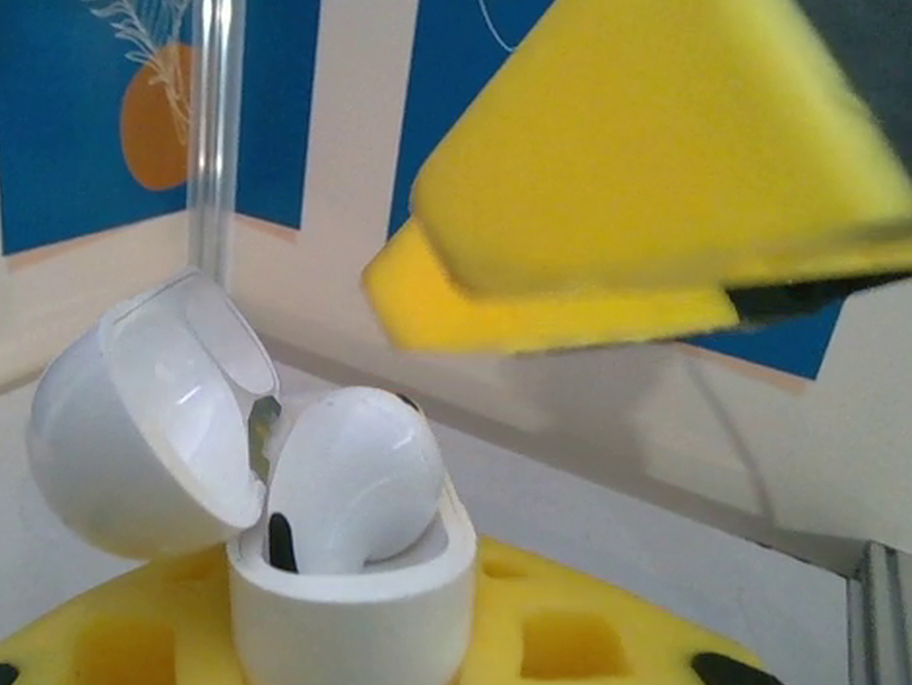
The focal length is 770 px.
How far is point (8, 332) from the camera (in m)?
0.73
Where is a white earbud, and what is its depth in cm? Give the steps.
Location: (356, 480)
Opposite edges: (270, 481), (443, 481)
Size in pixels = 443 - 270 = 173 px
Actual size ≈ 1.5 cm
Distance = focal length · actual size / size in pixels = 770 · 1.5 / 173 = 6.7 cm
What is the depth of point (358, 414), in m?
0.07
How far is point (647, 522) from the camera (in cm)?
63.5
